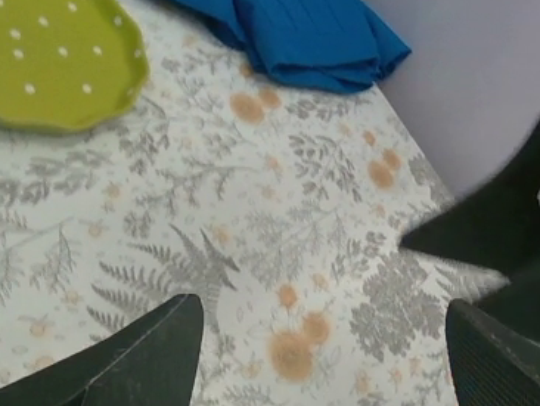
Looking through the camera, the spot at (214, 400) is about 0.43 metres away.
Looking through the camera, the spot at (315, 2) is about 0.72 metres away.
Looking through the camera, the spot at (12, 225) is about 0.42 metres away.
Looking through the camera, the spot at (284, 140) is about 0.62 metres away.
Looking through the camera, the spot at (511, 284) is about 0.24 metres away.
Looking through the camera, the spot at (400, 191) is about 0.69 metres away.
